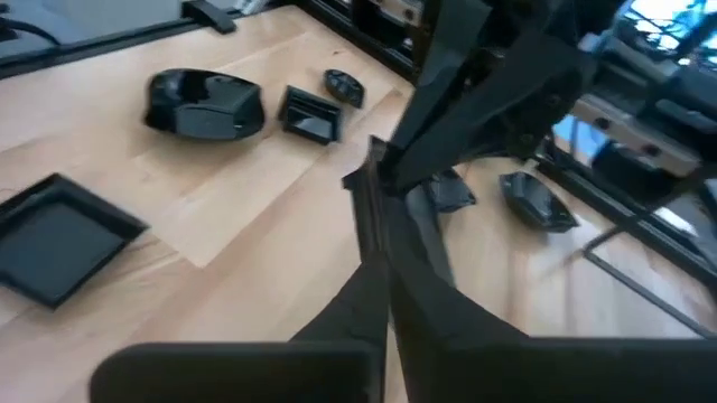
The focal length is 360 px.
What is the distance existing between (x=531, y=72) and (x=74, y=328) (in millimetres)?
237

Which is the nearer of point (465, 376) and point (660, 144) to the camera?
point (465, 376)

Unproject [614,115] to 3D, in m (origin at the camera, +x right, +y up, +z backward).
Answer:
(0.106, 0.036, -0.148)

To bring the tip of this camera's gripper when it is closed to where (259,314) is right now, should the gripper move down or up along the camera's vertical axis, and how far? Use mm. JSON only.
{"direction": "down", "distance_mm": 48}

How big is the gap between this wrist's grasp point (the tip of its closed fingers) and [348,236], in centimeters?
18.2

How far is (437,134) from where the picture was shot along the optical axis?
0.141 meters

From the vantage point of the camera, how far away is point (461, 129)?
0.140 meters

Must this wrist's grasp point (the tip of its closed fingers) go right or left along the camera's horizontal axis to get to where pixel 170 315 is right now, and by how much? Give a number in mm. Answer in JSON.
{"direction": "left", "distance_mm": 112}

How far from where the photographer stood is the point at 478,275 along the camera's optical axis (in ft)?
1.070

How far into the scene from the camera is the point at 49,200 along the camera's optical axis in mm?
206

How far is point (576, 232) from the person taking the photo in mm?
452

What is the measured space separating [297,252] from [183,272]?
0.248 feet

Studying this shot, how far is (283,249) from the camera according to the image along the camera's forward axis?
0.258 m

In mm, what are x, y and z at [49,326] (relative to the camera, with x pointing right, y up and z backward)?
(-147, -59, -174)

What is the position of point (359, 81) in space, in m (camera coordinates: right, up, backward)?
(0.005, 0.158, -0.466)

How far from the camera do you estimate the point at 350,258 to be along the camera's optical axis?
0.278 meters

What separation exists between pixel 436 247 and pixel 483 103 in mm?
60

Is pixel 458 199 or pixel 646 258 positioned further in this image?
pixel 646 258

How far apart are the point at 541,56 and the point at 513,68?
0.010m

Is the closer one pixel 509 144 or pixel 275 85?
pixel 509 144

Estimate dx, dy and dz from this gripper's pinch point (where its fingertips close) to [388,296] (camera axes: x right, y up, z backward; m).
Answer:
(-0.004, -0.001, 0.032)

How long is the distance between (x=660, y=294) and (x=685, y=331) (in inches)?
1.79

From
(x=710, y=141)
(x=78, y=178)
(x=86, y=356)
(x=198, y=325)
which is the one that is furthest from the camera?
(x=78, y=178)

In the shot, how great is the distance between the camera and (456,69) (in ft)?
0.477

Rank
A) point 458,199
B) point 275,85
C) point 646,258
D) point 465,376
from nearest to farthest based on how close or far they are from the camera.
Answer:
1. point 465,376
2. point 458,199
3. point 275,85
4. point 646,258

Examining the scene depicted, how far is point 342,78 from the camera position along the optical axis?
426 millimetres

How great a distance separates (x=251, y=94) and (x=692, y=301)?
58.7 cm
